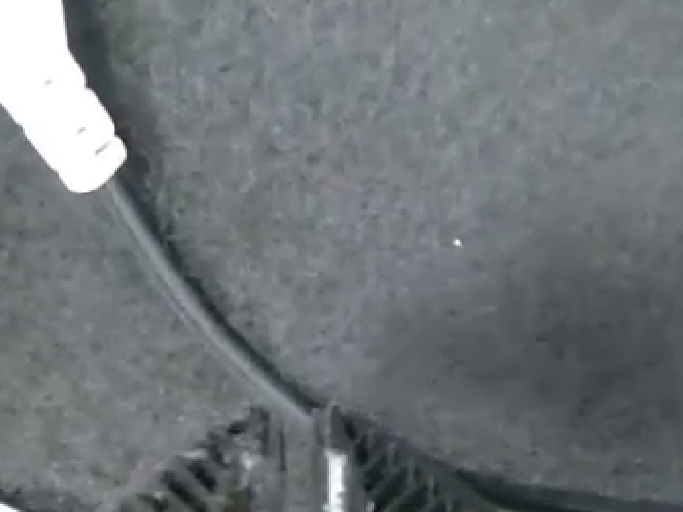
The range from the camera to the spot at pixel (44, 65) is 11.1cm.
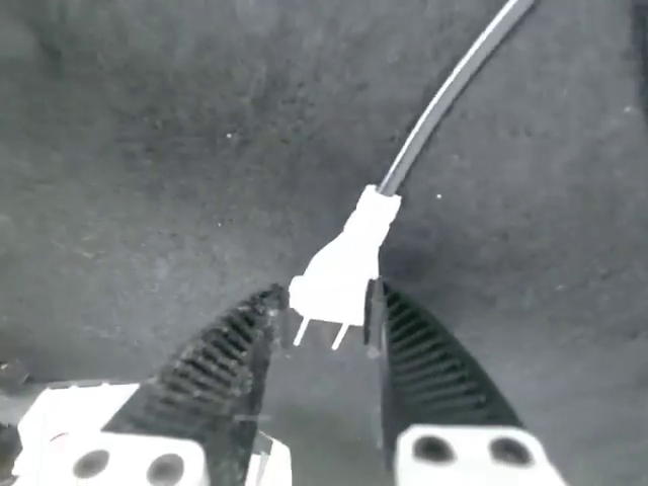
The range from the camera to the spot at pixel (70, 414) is 18.3cm.
